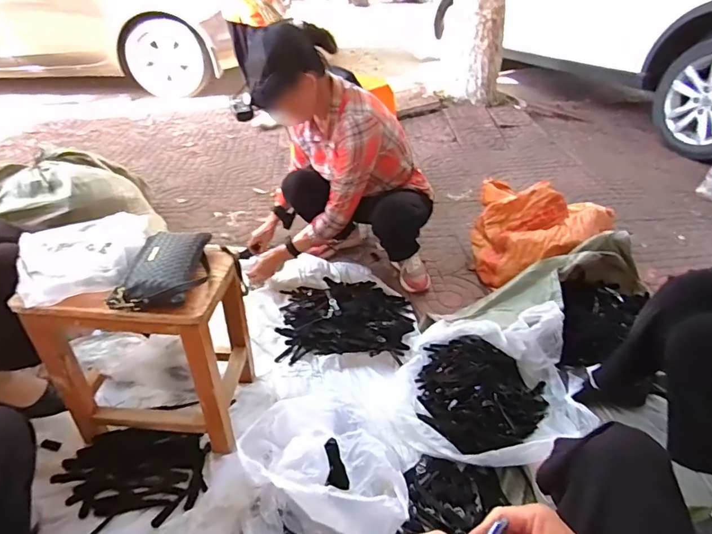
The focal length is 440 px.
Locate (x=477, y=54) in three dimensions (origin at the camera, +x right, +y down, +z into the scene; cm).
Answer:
(64.5, -112.0, 232.3)

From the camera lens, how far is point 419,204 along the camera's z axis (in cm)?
128.0

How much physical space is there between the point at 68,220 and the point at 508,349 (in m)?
1.186

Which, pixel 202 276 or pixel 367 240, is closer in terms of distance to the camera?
pixel 202 276

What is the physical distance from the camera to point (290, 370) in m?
1.102

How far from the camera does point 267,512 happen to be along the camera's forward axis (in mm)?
712

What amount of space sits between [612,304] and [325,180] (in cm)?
85.2

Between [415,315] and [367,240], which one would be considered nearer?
[415,315]

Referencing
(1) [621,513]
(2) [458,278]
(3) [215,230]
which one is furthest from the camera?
(3) [215,230]

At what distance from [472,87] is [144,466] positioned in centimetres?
233.2

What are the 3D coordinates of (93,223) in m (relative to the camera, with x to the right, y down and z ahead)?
(-0.511, -0.084, 0.863)

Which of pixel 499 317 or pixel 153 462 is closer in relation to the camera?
pixel 153 462

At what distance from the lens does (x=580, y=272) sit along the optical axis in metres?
1.262

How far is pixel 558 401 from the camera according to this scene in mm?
977

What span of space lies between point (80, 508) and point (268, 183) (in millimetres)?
1379

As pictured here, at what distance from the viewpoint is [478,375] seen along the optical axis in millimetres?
966

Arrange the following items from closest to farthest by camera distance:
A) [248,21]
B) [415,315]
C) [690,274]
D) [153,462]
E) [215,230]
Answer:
[690,274]
[153,462]
[415,315]
[215,230]
[248,21]

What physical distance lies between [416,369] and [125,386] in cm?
68.4

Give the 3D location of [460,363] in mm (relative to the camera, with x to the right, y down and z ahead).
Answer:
(241, 223, 1012)

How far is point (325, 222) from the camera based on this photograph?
122.2 cm

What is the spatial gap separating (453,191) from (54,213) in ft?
4.640

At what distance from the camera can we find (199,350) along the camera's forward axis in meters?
0.760

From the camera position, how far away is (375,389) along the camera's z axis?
3.470 feet
